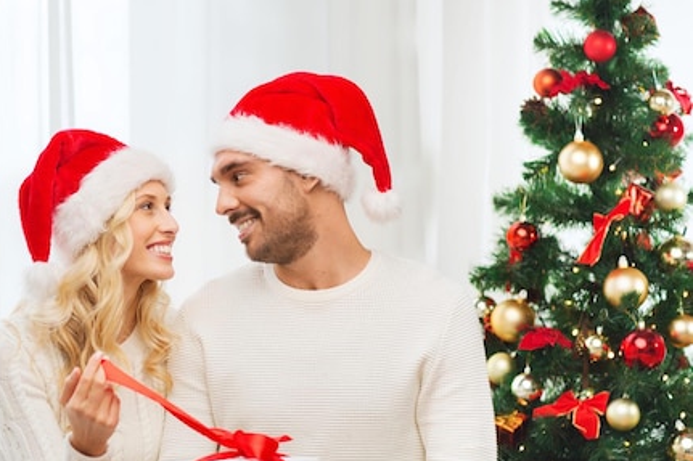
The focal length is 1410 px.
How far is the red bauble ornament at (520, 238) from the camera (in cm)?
309.6
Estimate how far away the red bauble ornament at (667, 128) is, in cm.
302.9
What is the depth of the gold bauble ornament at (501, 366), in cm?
311.5
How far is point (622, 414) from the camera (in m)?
2.980
